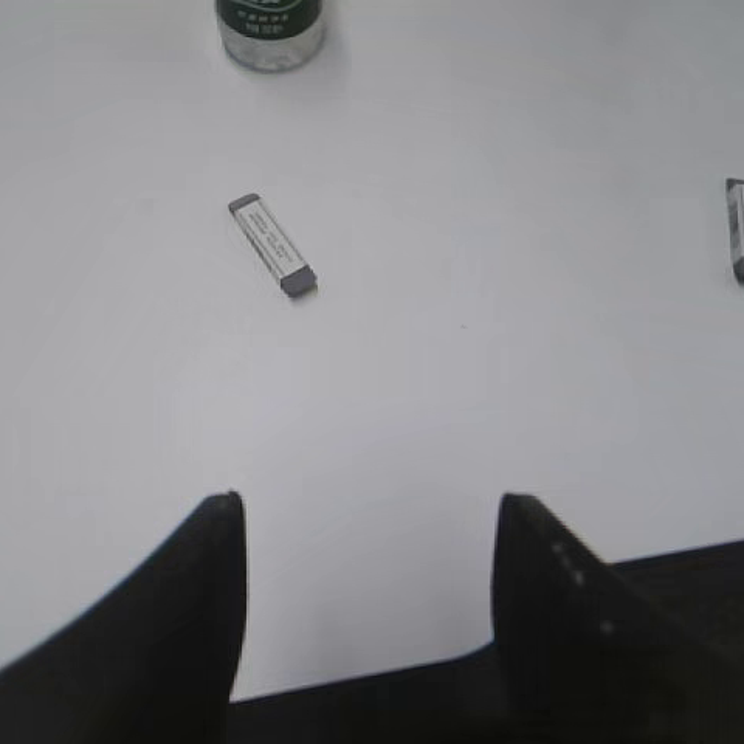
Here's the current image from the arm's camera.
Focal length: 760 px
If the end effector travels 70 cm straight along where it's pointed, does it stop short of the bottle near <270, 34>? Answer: no
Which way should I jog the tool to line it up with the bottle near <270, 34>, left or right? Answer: left
